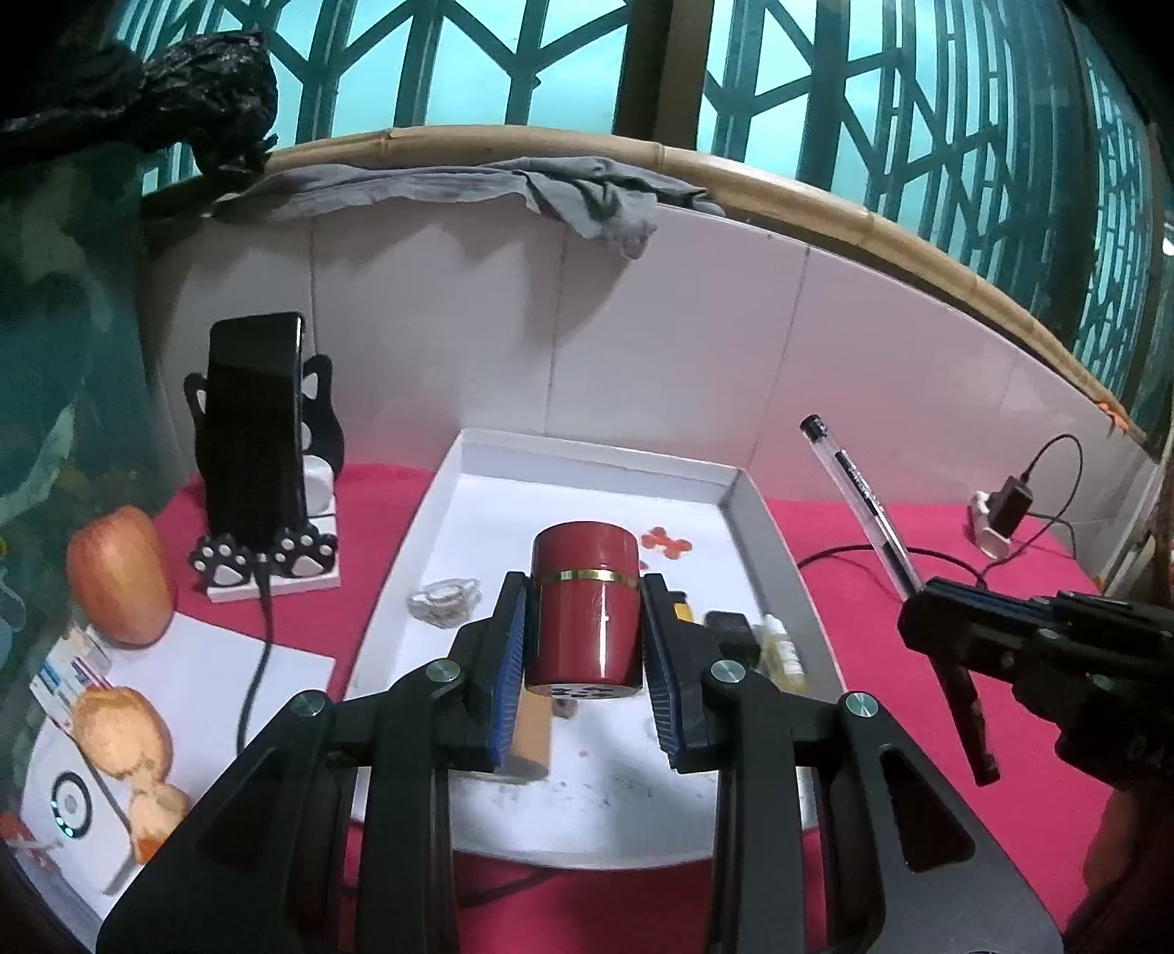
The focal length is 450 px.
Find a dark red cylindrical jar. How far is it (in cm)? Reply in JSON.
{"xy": [585, 610], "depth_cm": 10.0}
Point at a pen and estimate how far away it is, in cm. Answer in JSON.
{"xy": [859, 492], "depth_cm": 12.4}
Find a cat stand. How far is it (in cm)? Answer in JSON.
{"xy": [321, 409], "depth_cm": 28.5}
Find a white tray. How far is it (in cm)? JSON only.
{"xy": [764, 528], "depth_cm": 33.6}
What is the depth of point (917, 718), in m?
0.224
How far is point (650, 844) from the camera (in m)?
0.161
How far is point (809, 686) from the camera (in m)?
0.230
